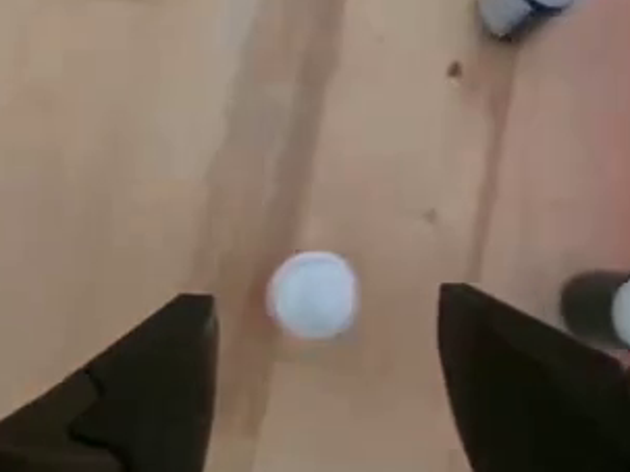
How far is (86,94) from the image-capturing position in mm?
161

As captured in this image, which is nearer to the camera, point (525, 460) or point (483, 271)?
point (525, 460)

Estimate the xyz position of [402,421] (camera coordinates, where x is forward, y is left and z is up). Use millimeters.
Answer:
(169, -21, -45)

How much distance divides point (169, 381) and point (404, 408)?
107mm

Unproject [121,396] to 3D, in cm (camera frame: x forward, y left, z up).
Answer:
(6.7, 2.0, -1.6)

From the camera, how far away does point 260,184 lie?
0.546ft

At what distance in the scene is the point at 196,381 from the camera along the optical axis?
8.4cm

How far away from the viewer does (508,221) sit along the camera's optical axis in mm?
174

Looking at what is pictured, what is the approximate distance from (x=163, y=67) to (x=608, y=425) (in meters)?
0.132

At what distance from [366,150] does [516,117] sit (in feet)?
0.133

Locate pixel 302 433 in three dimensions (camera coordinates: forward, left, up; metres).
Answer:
(0.166, 0.003, -0.048)

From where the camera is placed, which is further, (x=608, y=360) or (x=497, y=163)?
(x=497, y=163)

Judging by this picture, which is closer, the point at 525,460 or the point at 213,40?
the point at 525,460

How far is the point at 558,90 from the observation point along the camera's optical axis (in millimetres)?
178

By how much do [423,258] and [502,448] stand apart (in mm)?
86

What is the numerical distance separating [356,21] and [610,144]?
0.074m

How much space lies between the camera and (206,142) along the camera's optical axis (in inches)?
6.50

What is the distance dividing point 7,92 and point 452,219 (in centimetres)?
11.6

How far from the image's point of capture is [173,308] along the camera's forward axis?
0.094m

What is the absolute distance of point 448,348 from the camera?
105mm

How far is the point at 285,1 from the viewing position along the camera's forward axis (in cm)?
16.9
